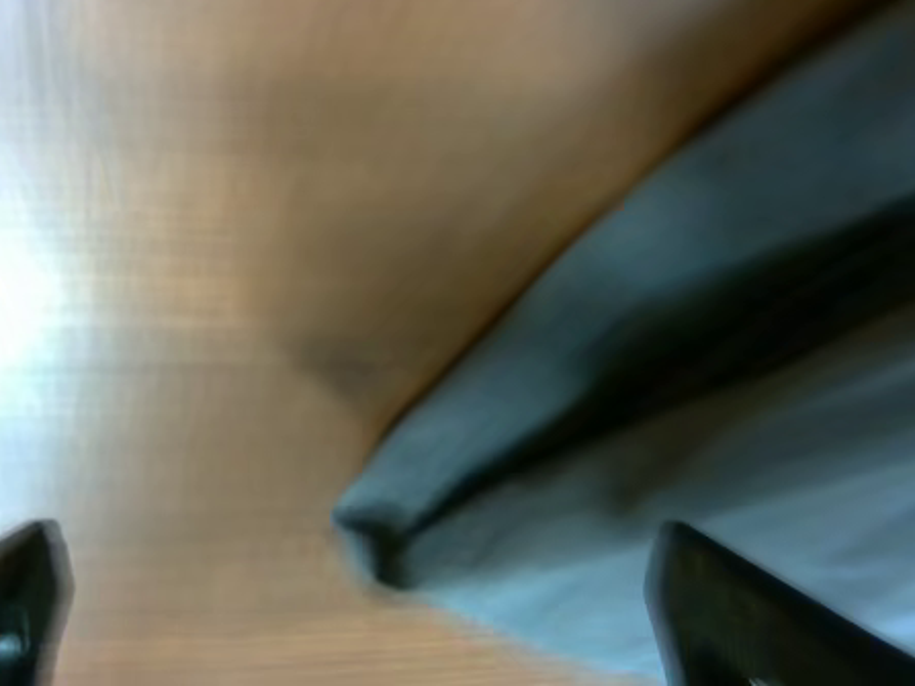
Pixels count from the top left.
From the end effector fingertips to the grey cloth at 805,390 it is 10.3 cm.
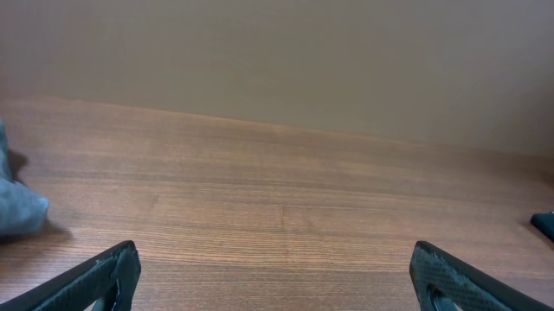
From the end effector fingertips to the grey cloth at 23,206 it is 27.6 cm.
